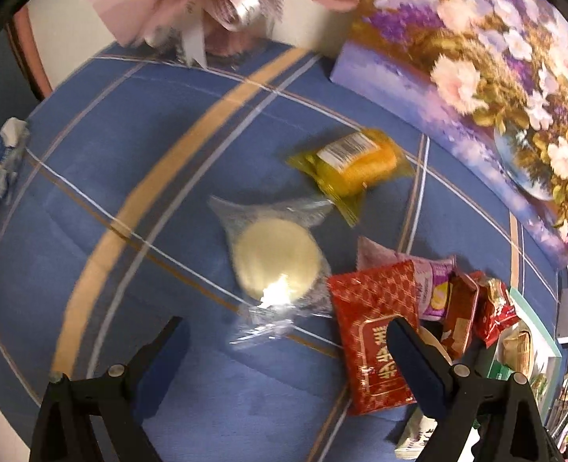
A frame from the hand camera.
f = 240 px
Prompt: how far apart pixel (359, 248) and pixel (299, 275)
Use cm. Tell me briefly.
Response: Straight line: 5.6 centimeters.

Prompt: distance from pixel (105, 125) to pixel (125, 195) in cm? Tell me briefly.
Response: They're about 12.4 centimeters apart.

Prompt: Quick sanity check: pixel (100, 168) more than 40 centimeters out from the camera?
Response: Nope.

